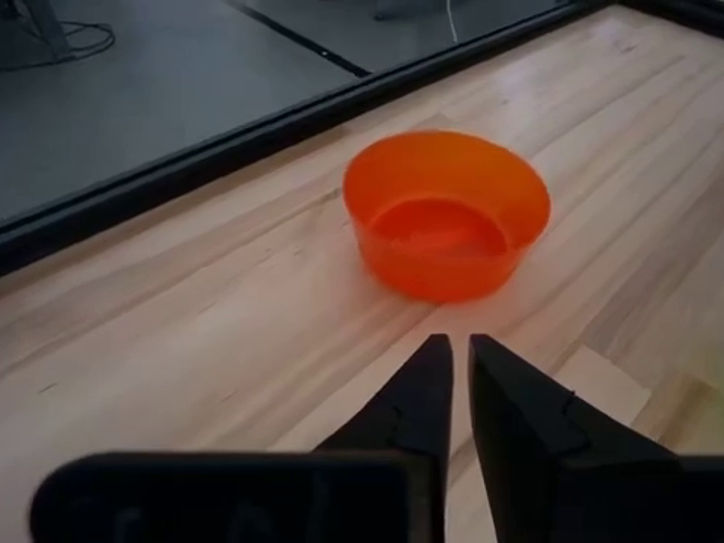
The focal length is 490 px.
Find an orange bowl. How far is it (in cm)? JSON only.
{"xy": [447, 196], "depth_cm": 33.8}
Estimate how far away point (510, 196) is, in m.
0.32
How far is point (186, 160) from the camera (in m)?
0.33
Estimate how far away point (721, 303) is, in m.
0.29
